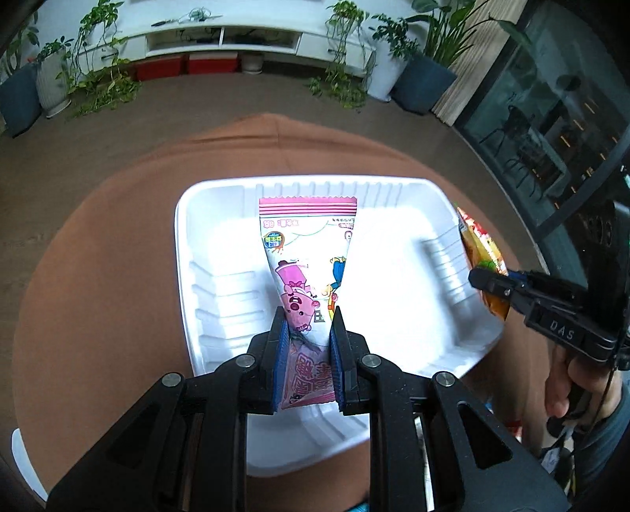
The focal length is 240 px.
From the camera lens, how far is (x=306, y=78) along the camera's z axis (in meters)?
1.641

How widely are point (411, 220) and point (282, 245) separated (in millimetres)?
274

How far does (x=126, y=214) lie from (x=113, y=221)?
18 millimetres

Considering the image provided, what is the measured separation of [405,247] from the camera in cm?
29.4

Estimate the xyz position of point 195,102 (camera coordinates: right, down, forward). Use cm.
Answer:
(-70.4, -91.4, 116.6)

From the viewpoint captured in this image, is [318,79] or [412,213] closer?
[412,213]

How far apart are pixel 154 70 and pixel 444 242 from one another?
2098mm

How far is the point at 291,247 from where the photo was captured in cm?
10.4

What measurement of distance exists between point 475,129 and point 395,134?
5.868 feet

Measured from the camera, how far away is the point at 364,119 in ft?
5.082

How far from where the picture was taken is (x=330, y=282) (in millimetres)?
104

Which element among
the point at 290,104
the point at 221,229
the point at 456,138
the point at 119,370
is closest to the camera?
the point at 119,370

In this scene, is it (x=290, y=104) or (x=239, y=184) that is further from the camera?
(x=290, y=104)

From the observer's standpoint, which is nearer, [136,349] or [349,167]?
[136,349]

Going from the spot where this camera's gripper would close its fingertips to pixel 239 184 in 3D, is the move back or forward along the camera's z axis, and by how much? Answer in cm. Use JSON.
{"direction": "forward", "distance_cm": 8.3}

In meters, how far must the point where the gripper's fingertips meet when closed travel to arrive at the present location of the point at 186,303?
0.086

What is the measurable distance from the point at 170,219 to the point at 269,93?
5.109 feet

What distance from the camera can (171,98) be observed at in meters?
1.145

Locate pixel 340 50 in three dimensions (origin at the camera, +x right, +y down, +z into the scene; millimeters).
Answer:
(222, -1485, 1327)

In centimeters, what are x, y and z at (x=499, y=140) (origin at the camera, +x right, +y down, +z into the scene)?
(233.9, -138.3, 207.5)

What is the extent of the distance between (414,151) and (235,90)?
132.7cm

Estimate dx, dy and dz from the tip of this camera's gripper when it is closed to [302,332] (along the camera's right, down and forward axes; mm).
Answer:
(-3, -1, -32)

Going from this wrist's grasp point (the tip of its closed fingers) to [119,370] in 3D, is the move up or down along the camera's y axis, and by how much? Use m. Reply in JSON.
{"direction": "down", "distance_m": 0.065}

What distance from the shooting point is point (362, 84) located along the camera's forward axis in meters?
1.802

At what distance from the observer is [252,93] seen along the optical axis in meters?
1.336

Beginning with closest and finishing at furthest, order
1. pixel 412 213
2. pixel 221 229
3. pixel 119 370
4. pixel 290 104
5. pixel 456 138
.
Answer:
1. pixel 119 370
2. pixel 221 229
3. pixel 412 213
4. pixel 290 104
5. pixel 456 138

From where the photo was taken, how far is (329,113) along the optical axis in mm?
1439
